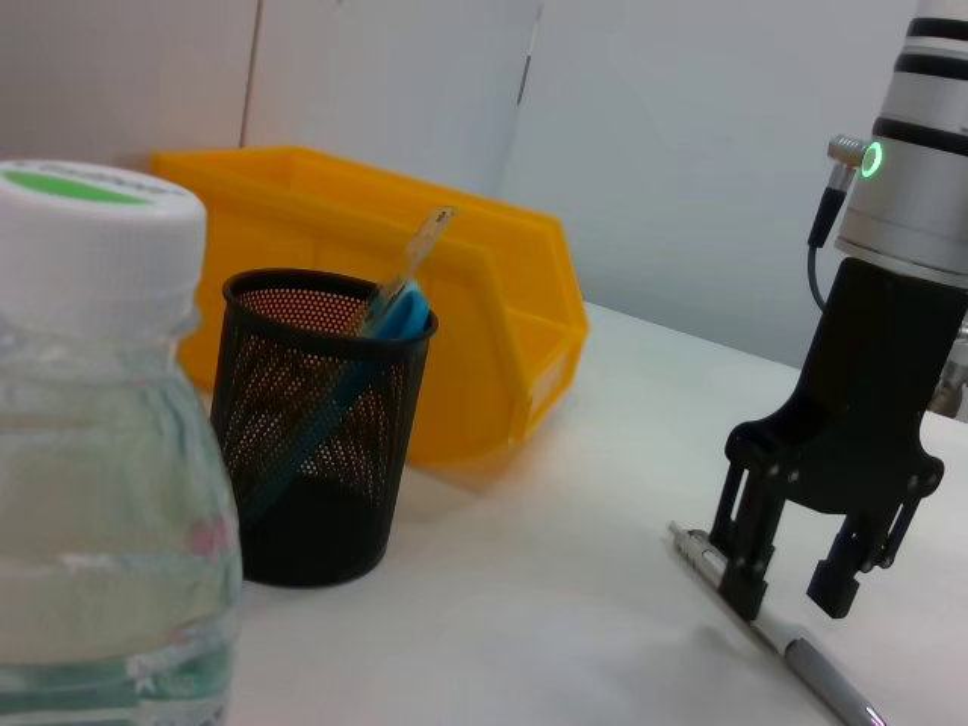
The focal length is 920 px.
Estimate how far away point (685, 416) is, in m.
0.638
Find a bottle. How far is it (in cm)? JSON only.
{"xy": [139, 499], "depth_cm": 13.9}
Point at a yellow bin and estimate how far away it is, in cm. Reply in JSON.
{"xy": [288, 207], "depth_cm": 45.3}
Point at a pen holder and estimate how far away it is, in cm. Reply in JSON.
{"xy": [313, 404], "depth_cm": 32.9}
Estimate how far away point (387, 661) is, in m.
0.327
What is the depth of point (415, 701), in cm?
31.1
